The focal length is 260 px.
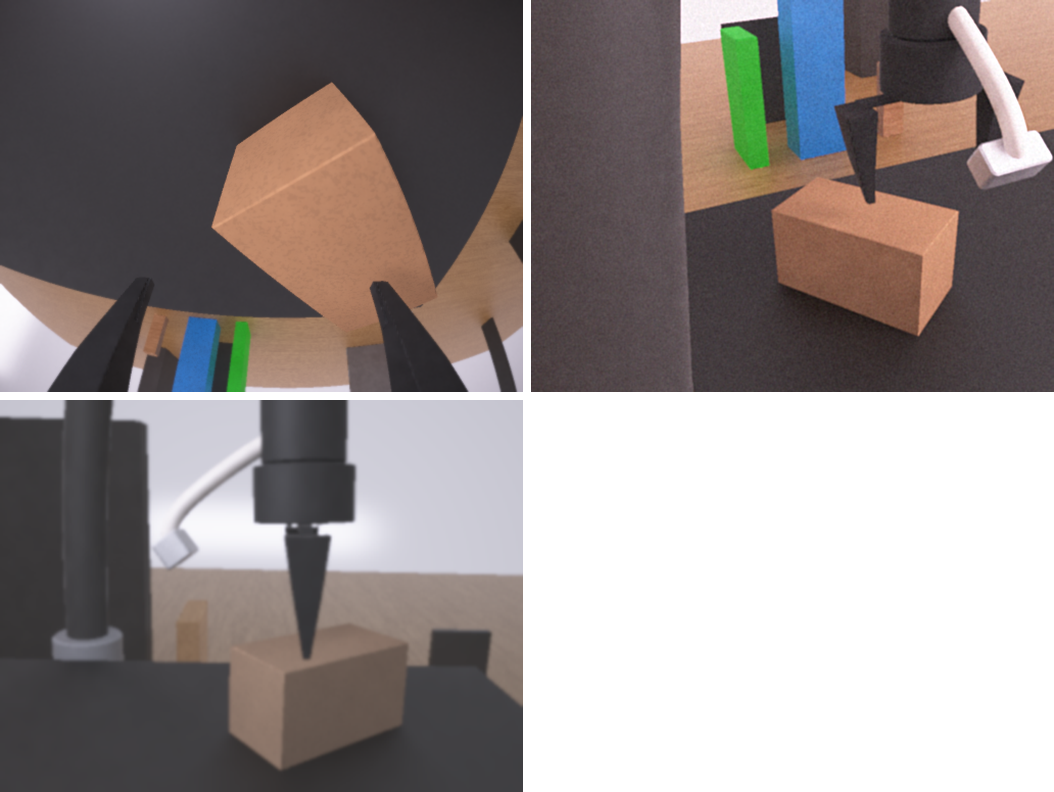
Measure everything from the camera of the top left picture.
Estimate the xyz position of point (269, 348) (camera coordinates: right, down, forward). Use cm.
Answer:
(7.9, 139.7, 205.6)

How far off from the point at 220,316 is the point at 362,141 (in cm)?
185.8

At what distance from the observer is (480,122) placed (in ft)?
0.48

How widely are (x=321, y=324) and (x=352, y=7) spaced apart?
1.92 m

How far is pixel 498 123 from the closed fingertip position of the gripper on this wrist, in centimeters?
22.7

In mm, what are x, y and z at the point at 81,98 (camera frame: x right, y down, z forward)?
(-143, -78, 159)

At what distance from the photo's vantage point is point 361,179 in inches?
3.64

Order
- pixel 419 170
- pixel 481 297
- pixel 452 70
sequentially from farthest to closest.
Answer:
pixel 481 297 > pixel 419 170 > pixel 452 70

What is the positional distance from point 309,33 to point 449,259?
0.29m

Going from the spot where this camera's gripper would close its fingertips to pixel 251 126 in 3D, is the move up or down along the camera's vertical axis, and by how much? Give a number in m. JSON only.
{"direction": "up", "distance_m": 0.088}

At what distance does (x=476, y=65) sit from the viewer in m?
0.12

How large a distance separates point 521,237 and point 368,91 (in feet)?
5.80

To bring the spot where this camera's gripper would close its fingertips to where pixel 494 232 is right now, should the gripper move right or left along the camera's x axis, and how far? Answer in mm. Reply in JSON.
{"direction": "right", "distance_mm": 1361}

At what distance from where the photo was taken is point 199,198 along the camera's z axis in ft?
0.70

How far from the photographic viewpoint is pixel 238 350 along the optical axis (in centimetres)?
151.6

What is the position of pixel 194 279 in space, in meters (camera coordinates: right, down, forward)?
(-0.080, 0.100, 0.289)

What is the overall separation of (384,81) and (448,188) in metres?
0.12

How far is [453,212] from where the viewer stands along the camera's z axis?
0.672ft

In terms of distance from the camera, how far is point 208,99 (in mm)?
160

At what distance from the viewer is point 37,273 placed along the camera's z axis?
0.36 meters

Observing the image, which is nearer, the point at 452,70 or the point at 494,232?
the point at 452,70

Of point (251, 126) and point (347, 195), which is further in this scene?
point (251, 126)

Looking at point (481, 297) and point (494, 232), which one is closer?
point (494, 232)

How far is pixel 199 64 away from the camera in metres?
0.14

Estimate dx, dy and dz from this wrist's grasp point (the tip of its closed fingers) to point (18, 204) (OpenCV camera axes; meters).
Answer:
(-0.341, -0.028, 0.137)

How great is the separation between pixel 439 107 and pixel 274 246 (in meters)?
0.15

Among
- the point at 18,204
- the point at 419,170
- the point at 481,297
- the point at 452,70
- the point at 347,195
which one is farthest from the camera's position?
the point at 481,297
